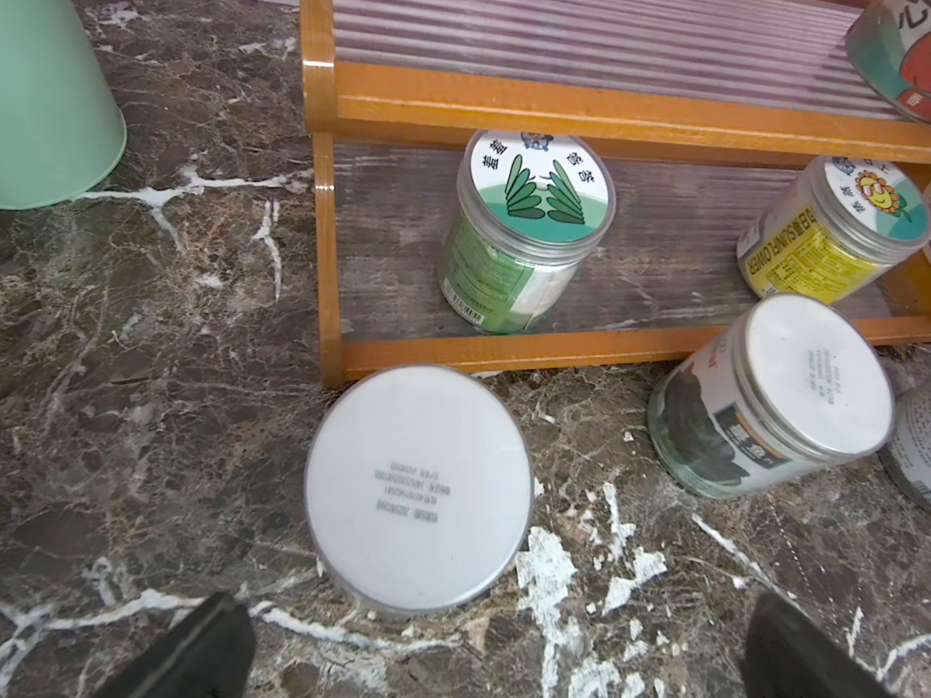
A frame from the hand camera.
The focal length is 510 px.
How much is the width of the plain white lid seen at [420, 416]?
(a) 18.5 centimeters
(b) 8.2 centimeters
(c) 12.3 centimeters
b
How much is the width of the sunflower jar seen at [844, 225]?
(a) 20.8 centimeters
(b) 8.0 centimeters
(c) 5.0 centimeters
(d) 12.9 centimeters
b
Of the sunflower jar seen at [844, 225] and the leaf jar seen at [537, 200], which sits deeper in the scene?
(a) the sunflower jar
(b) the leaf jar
a
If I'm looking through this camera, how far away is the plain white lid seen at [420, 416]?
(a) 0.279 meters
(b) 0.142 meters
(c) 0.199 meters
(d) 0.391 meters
c
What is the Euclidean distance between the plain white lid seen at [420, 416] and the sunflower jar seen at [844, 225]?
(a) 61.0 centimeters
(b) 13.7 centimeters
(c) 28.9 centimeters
c
